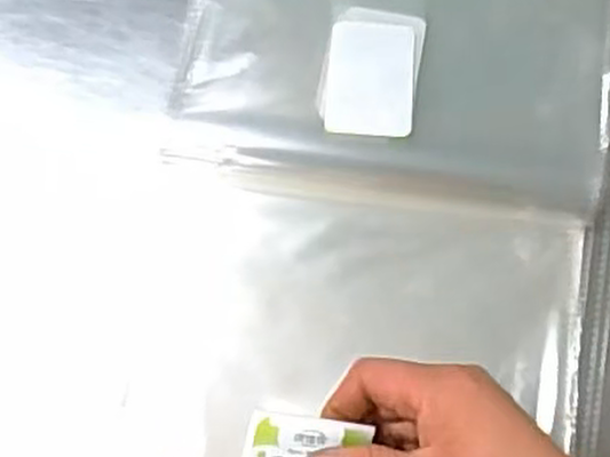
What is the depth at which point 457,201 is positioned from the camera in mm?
536

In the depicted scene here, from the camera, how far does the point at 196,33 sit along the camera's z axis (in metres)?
0.544

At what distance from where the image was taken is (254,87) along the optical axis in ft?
1.758

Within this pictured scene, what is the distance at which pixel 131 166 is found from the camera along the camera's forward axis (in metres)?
0.540

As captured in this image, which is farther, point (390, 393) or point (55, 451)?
point (55, 451)

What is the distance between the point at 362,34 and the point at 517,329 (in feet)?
0.654

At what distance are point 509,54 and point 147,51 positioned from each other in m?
0.221

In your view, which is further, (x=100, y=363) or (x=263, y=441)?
(x=100, y=363)

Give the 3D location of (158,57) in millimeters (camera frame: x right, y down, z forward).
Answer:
(-88, -104, 553)

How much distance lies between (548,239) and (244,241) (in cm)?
18.1

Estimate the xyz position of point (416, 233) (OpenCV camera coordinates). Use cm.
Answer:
(6.7, 0.3, 53.9)

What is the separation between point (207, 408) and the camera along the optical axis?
53.0cm

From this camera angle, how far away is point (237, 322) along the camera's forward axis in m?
0.534

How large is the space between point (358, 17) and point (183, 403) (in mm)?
254

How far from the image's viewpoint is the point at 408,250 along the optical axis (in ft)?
1.768

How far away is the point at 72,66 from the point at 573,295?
0.332 meters

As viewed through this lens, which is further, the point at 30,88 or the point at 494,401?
the point at 30,88

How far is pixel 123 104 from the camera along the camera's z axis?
1.786ft

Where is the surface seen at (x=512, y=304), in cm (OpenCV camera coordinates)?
(12.4, 4.5, 52.8)

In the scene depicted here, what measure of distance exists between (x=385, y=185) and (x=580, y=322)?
142 millimetres

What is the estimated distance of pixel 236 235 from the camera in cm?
53.6
